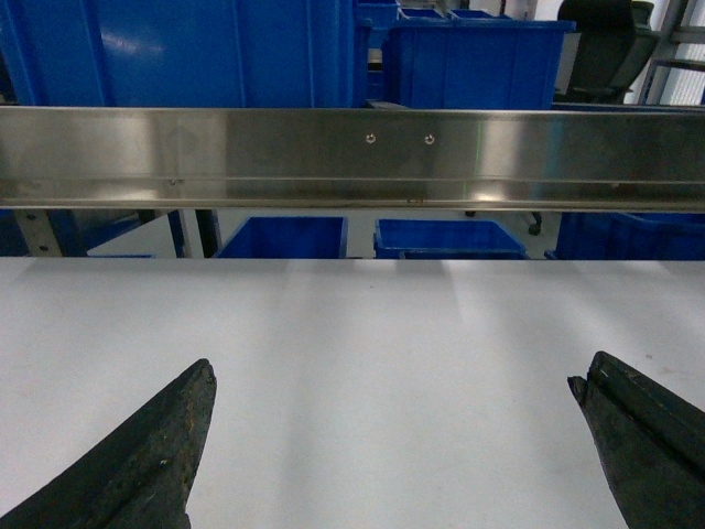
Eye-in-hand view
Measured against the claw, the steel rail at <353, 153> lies left.
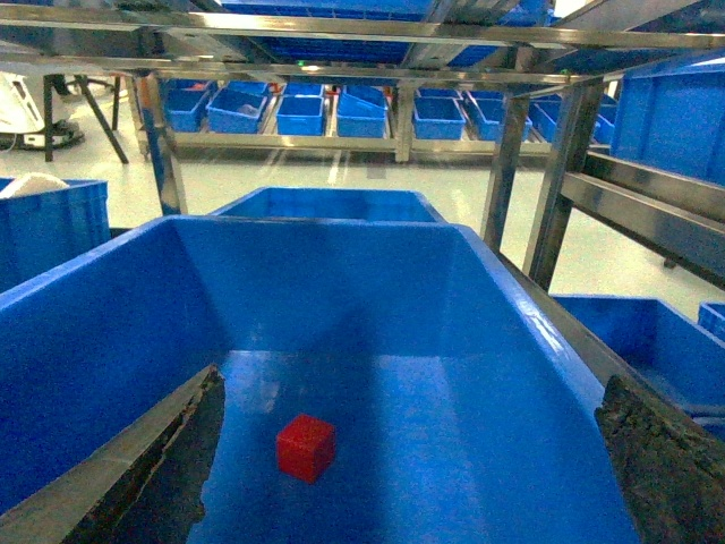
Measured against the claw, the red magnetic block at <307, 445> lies left.
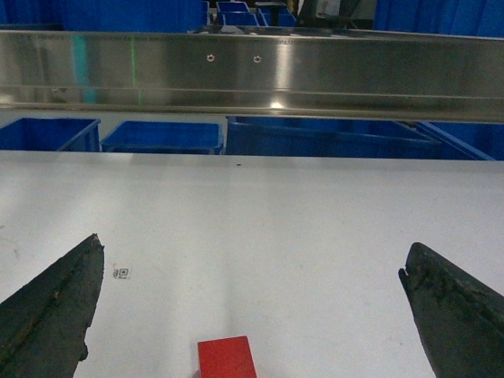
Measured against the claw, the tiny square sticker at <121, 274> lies left.
